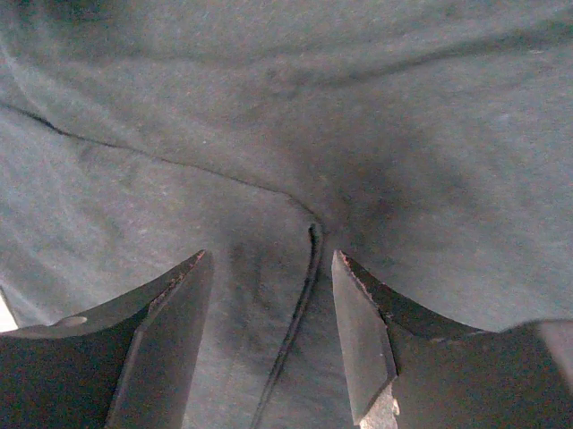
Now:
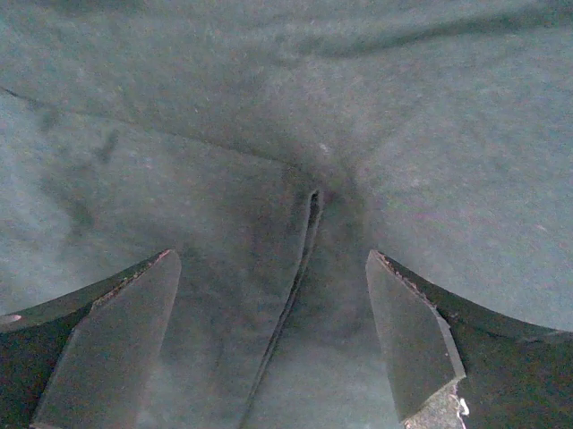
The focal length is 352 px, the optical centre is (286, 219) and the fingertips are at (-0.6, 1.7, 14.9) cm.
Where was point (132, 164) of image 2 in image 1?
[151, 190]
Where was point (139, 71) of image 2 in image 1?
[152, 109]
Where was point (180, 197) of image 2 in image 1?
[191, 221]
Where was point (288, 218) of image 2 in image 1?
[289, 246]
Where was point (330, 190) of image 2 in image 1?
[330, 222]
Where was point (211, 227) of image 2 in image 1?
[218, 250]
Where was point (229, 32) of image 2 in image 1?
[225, 69]
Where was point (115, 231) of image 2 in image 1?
[140, 248]
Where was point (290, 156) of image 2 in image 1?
[290, 187]
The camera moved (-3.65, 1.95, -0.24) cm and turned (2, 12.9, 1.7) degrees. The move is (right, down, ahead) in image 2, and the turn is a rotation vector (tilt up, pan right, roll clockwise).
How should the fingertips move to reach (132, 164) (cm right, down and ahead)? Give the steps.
Match in image 1: (151, 190)
Lens distortion: small
With the camera's turn undone = (151, 190) rotated by (-2, -12.9, -1.7) degrees = (49, 205)
Disparity in x = 49 - 132 = -83 px
Pixels from centre = 49 - 286 = -237 px
Depth = (focal length * move right - pixels from centre * move ahead) / disparity = (352 * (-3.65) - (-237) * (-0.24)) / (-83) = (-1284.8 - 56.88) / (-83) = -1341.68 / (-83) = 16.2 cm
Right of the camera = (x - centre x) * depth / focal length = (132 - 286) * 16.2 / 352 = -7.1 cm
Down from the camera = (y - centre y) * depth / focal length = (164 - 219) * 16.2 / 352 = -2.5 cm
From the fingertips = (right, down, depth) - fingertips = (-7.1, -2.5, 16.2) - (-0.6, 1.7, 14.9) = (-6.5, -4.2, 1.3) cm
Would the fingertips close on that exact spot? no
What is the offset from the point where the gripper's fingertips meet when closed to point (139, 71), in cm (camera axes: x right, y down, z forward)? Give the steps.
Match in image 1: (152, 109)
Lens distortion: small
With the camera's turn undone = (152, 109) rotated by (-2, -12.9, -1.7) degrees = (49, 115)
Disparity in x = 49 - 139 = -90 px
Pixels from centre = 49 - 286 = -237 px
Depth = (focal length * move right - pixels from centre * move ahead) / disparity = (352 * (-3.65) - (-237) * (-0.24)) / (-90) = (-1284.8 - 56.88) / (-90) = -1341.68 / (-90) = 14.9 cm
Right of the camera ~ -6.3 cm
Down from the camera ~ -6.4 cm
From the fingertips = (right, down, depth) - fingertips = (-6.3, -6.4, 14.9) - (-0.6, 1.7, 14.9) = (-5.7, -8.1, 0.0) cm
Would the fingertips close on that exact spot? no
